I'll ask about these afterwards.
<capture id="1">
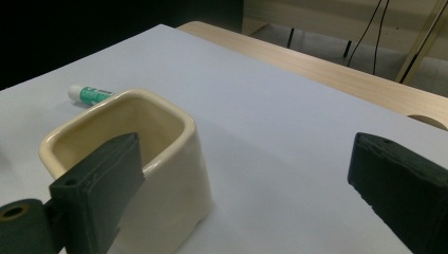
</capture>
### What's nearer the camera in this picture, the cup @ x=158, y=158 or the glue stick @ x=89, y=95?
The cup.

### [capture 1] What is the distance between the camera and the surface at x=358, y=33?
124.5 centimetres.

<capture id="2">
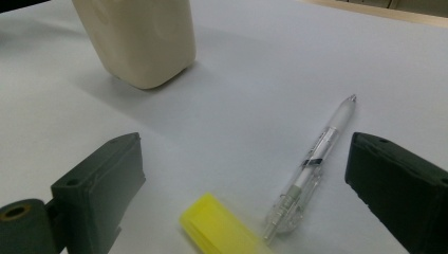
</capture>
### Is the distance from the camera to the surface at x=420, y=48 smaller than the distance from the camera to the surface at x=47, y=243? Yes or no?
No.

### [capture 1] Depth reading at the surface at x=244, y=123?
29.4 centimetres.

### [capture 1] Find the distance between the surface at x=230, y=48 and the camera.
48.3 centimetres.

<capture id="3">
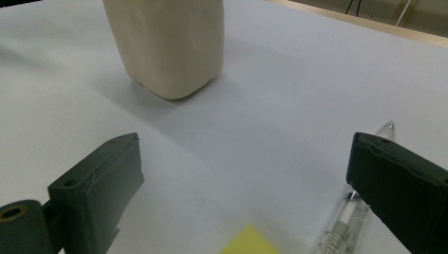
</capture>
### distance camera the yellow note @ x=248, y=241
11.9 centimetres.

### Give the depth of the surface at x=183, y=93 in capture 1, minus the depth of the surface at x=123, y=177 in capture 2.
27.2 centimetres.

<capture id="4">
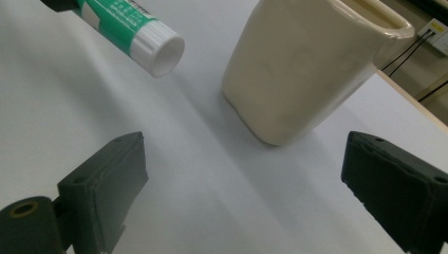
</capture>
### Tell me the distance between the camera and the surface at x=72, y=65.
17.0 centimetres.

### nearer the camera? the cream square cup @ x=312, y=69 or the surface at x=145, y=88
The cream square cup @ x=312, y=69.

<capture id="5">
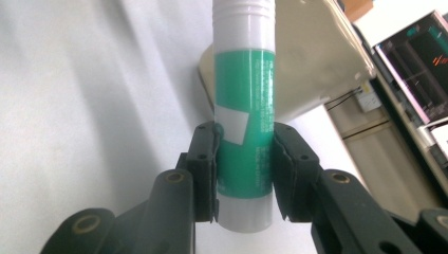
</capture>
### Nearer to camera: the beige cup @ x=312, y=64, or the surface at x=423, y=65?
The beige cup @ x=312, y=64.

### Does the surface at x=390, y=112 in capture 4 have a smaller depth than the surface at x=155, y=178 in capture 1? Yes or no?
No.

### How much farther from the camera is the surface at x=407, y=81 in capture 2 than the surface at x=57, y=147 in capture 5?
11.4 centimetres.

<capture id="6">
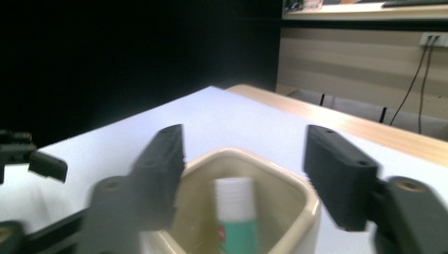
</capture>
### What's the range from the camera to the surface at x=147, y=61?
79.9 centimetres.

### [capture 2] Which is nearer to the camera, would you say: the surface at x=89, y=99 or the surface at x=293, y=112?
The surface at x=293, y=112.

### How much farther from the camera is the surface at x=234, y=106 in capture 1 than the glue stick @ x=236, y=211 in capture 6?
18.2 centimetres.

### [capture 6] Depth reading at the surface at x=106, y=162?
34.7 centimetres.

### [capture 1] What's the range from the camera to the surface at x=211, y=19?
112.9 centimetres.

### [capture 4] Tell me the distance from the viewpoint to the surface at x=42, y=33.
17.9 centimetres.

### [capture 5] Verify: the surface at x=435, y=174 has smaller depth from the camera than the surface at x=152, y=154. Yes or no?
No.

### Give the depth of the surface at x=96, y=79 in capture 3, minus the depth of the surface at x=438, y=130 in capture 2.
7.2 centimetres.

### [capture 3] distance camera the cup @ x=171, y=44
17.0 centimetres.

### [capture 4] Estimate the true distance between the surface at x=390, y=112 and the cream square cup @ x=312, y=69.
24.9 centimetres.

